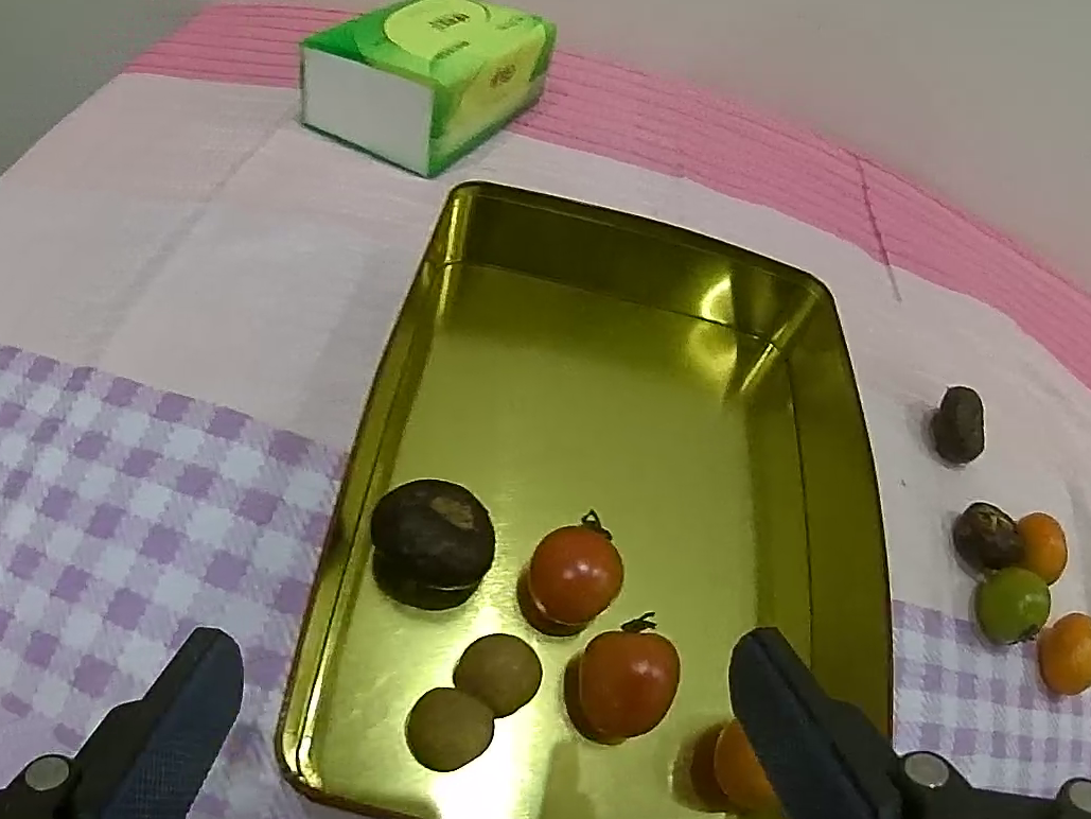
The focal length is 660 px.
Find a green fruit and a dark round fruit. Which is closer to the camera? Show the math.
Green fruit: at (1015, 604), depth ≈ 21.3 cm
Dark round fruit: at (432, 544), depth ≈ 19.1 cm
Depths: 19.1 < 21.3
Closer to the camera: dark round fruit
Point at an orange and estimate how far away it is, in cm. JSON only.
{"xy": [733, 762], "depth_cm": 17.5}
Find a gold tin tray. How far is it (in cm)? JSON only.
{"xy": [861, 475], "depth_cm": 21.0}
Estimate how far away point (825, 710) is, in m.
0.080
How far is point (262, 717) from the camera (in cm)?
18.4
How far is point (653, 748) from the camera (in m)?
0.194
